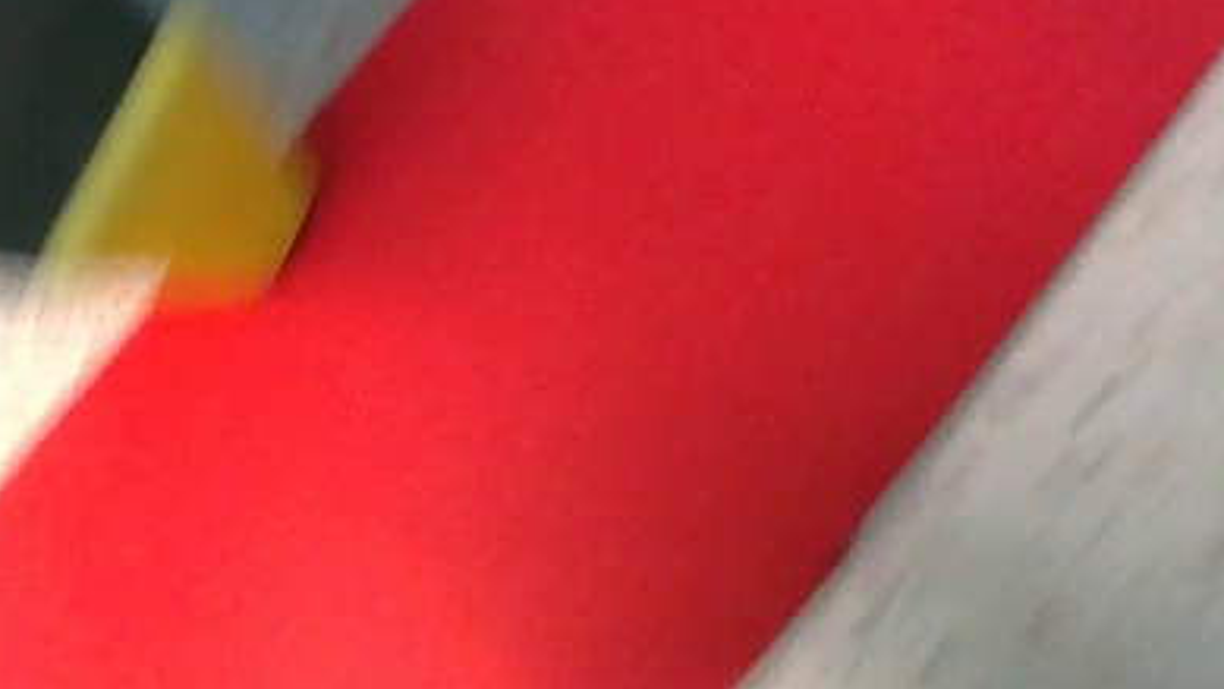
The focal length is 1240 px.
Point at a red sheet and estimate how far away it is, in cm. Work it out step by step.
Pixel: (385, 567)
Opposite edges: (343, 95), (860, 516)
Apparent span = sqrt((860 - 343)^2 + (516 - 95)^2) = 667 px
Physical span ≈ 10.0 cm
Distance = focal length * physical span / apparent span = 1240 * 10.0 / 667 = 18.6 cm
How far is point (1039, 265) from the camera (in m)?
0.17
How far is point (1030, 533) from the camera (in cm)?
16.3
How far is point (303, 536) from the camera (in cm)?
18.1
